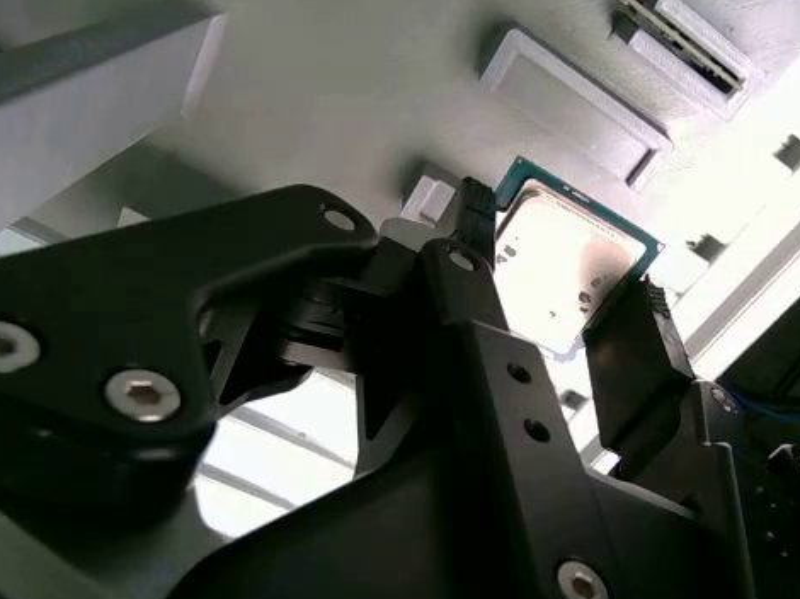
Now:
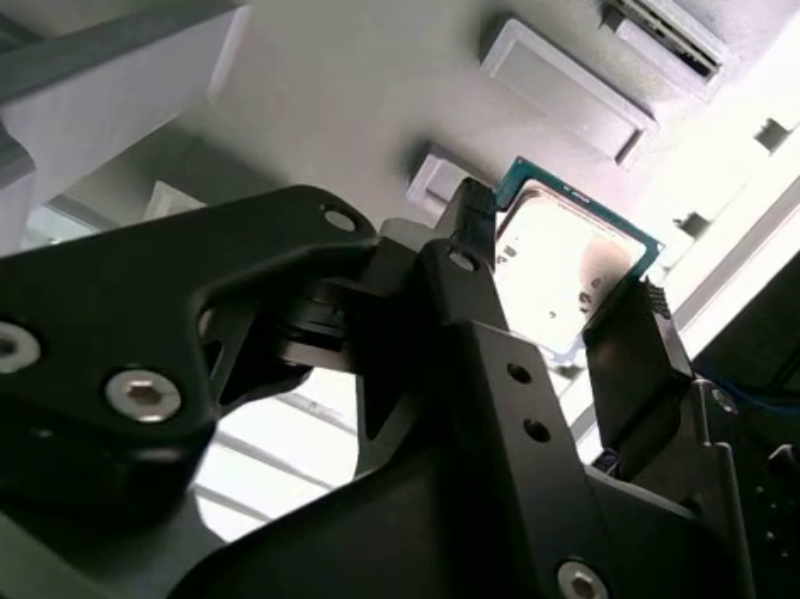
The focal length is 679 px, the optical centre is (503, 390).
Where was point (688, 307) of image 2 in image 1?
[703, 332]
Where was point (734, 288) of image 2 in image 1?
[751, 315]
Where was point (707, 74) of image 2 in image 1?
[728, 90]
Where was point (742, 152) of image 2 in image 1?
[763, 171]
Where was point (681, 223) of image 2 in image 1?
[695, 246]
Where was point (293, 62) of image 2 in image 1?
[274, 75]
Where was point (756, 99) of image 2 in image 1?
[778, 115]
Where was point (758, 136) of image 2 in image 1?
[778, 154]
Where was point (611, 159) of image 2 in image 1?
[621, 180]
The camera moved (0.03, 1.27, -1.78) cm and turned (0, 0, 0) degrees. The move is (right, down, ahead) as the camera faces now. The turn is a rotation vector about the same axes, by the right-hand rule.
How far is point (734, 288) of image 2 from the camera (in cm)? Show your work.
Same point in image 1: (751, 315)
Lens distortion: small
Corrected for the turn = (751, 315) rotated by (0, 0, 0) degrees = (751, 315)
Disparity in y = 315 − 288 = 27 px
Pixels from centre = 315 − 390 = -75 px
Depth = (focal length × move down − pixels from centre × move ahead) ÷ disparity = (679 × 1.27 − (-75) × (-1.78)) ÷ 27 = (862.33 − 133.5) ÷ 27 = 728.83 ÷ 27 = 27.0 cm
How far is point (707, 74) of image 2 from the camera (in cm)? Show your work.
Same point in image 1: (728, 90)
Lens distortion: small
Corrected for the turn = (728, 90) rotated by (0, 0, 0) degrees = (728, 90)
Disparity in x = 728 − 707 = 21 px
Pixels from centre = 728 − 503 = 225 px
Depth = (focal length × move right − pixels from centre × move ahead) ÷ disparity = (679 × 0.03 − 225 × (-1.78)) ÷ 21 = (20.37 − (-400.5)) ÷ 21 = 420.87 ÷ 21 = 20.0 cm
